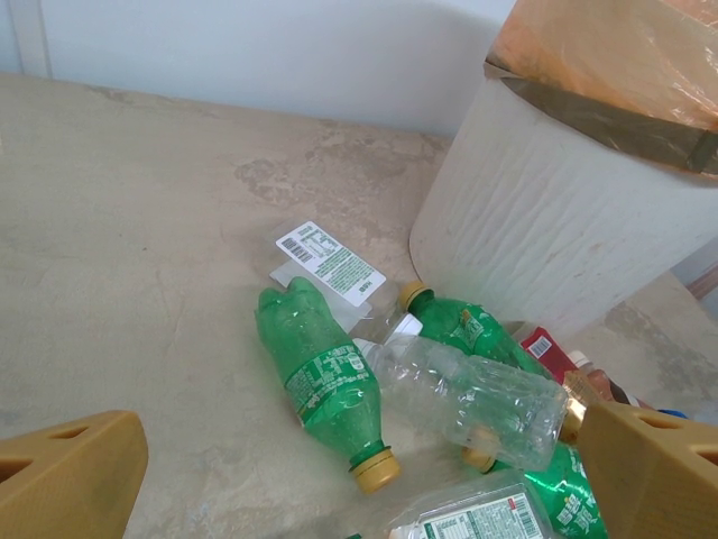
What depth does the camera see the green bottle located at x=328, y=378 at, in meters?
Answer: Approx. 0.290 m.
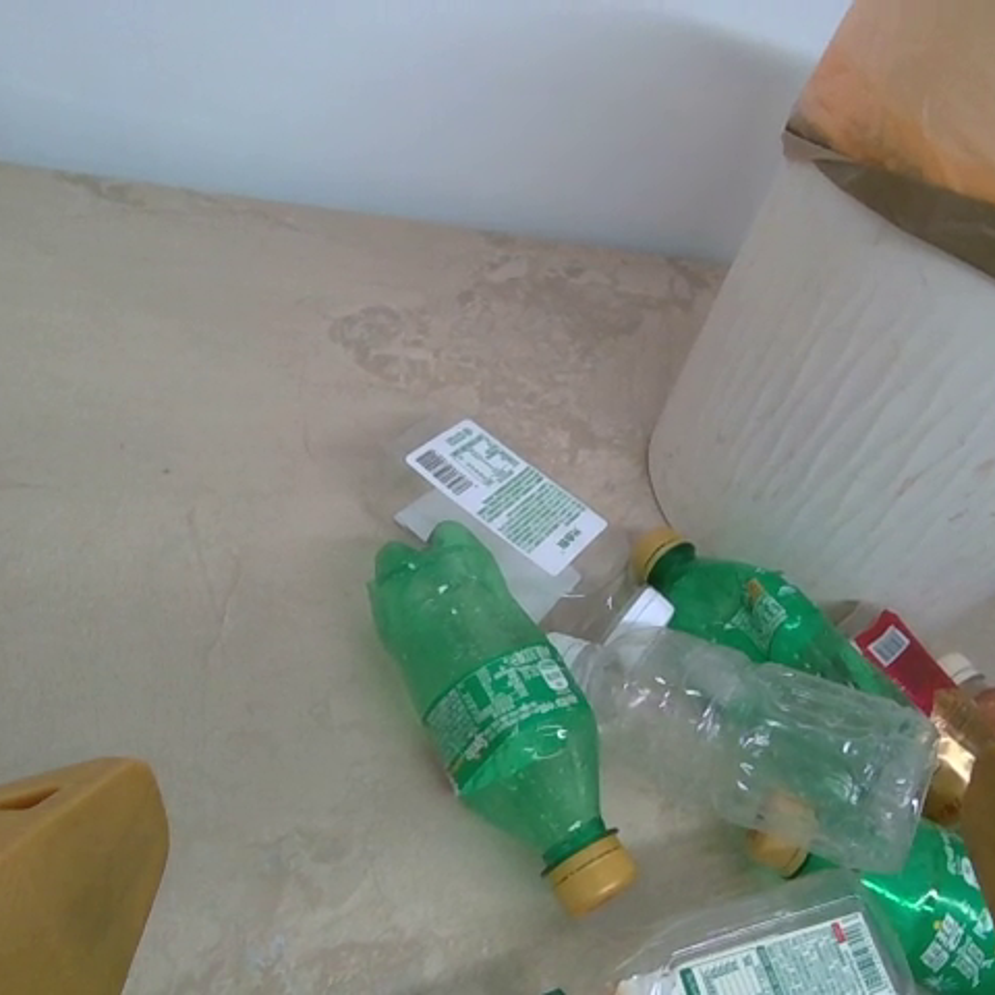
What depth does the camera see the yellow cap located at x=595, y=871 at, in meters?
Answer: Approx. 0.282 m.
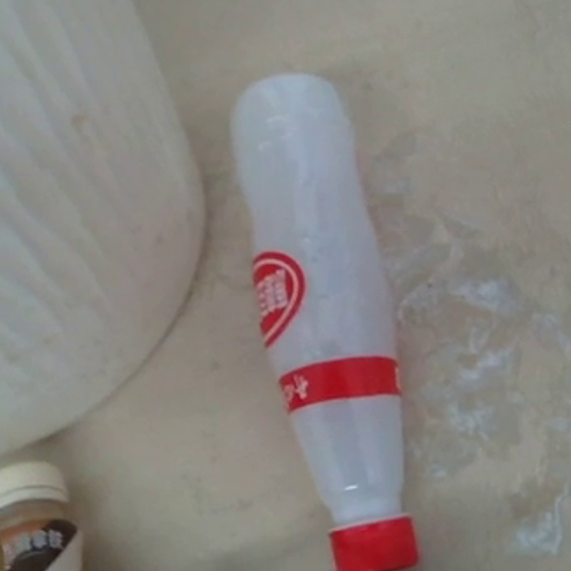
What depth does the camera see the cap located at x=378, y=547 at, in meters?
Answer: Approx. 0.238 m.
